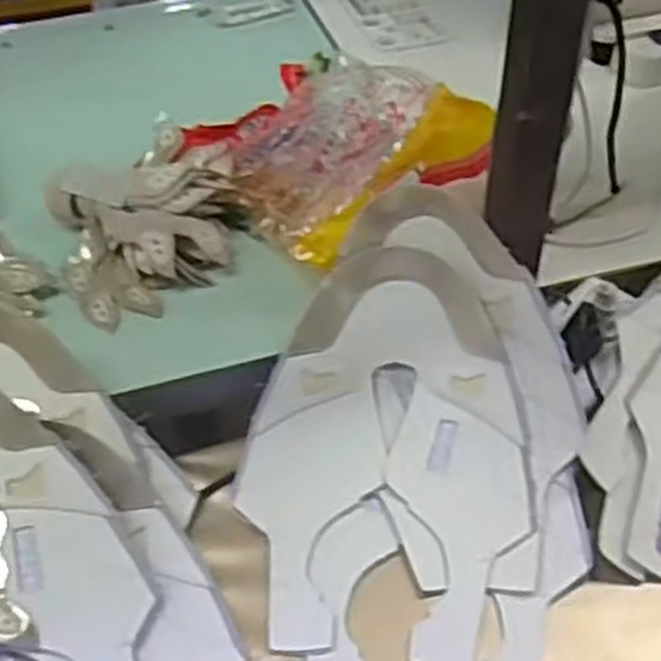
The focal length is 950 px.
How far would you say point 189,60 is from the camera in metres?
0.93

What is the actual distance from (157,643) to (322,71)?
441 millimetres

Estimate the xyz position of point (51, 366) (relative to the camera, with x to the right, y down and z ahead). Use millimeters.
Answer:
(-171, 22, 582)

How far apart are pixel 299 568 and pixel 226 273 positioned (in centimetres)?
23.1

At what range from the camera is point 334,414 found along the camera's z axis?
0.59 meters

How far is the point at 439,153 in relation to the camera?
0.65m

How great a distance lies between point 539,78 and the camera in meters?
0.49

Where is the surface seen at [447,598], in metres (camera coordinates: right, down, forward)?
(0.063, 0.145, 0.513)

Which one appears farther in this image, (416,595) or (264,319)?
(264,319)

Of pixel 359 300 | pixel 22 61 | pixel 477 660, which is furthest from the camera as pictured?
pixel 22 61

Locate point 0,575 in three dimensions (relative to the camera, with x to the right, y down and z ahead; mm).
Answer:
(-176, 131, 506)

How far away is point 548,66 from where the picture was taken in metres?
0.49

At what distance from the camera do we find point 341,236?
61.2 centimetres

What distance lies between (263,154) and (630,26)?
0.37 metres

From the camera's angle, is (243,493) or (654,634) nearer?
(654,634)

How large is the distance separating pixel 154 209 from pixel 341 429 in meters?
0.21

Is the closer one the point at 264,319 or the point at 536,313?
the point at 536,313

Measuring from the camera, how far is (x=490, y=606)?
0.51 meters

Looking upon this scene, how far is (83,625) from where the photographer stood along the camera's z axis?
49.9cm

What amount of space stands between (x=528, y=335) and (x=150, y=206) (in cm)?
28.1

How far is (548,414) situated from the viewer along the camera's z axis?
55.4 cm

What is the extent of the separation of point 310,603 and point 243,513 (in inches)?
2.68

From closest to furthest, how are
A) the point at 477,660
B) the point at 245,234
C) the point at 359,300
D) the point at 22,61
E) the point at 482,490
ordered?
the point at 477,660 < the point at 482,490 < the point at 359,300 < the point at 245,234 < the point at 22,61
